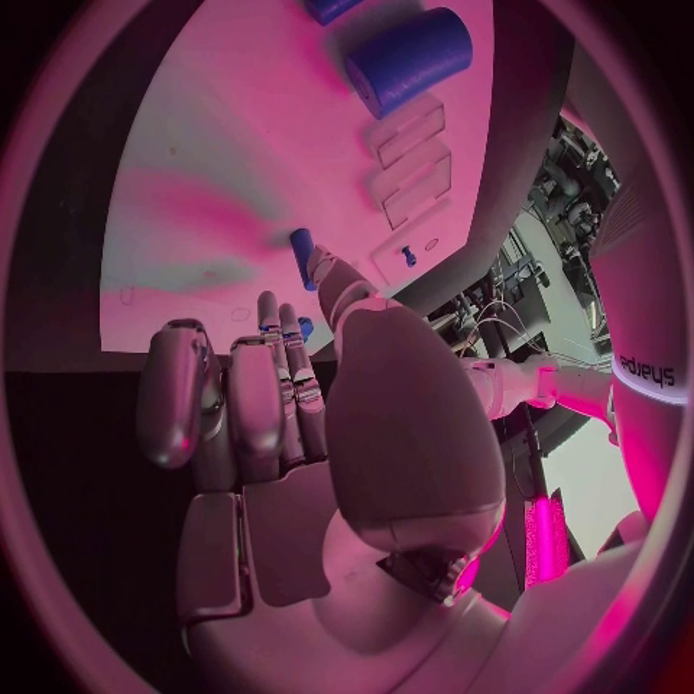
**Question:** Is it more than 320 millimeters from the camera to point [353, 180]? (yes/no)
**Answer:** no

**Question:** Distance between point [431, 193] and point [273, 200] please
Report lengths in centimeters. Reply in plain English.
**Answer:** Point [431, 193] and point [273, 200] sit about 13.5 centimeters from each other.

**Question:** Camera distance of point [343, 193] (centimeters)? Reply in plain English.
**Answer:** The distance from the camera to point [343, 193] is 13.7 centimeters.

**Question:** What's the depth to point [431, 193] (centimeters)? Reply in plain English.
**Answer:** Point [431, 193] lies at roughly 14.5 centimeters from the camera.

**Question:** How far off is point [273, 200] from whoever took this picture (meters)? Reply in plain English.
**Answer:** Point [273, 200] has a depth from the camera of 0.117 meters.

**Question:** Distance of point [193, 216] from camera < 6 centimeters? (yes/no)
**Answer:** no

